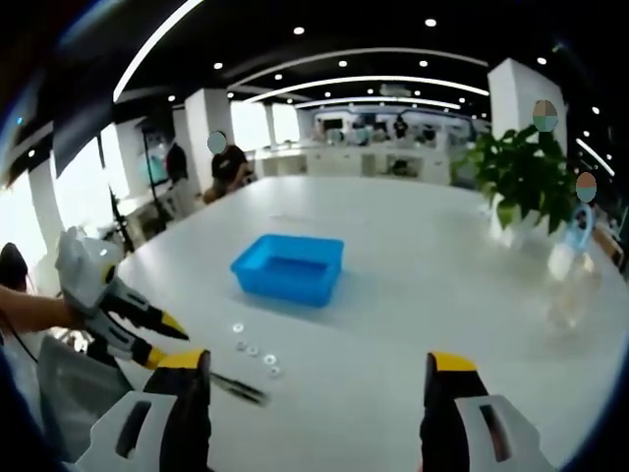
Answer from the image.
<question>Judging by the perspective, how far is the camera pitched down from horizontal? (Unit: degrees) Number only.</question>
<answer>28</answer>
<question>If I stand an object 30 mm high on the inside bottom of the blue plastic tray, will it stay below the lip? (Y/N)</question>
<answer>Y.</answer>
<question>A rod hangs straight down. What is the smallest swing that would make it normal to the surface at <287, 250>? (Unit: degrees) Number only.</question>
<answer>81</answer>
